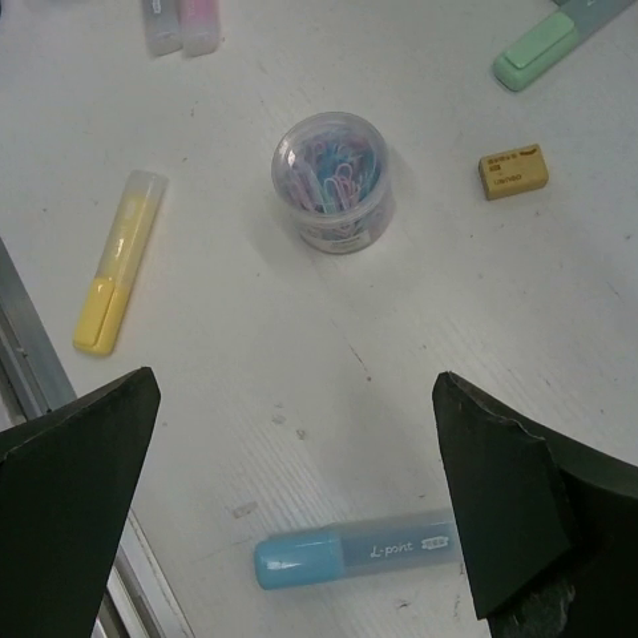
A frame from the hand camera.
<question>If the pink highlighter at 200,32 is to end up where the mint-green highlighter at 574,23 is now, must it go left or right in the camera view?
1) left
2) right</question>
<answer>2</answer>
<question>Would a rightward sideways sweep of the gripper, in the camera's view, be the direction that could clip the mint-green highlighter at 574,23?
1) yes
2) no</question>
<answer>1</answer>
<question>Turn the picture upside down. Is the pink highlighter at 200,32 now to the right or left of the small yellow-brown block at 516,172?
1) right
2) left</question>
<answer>1</answer>
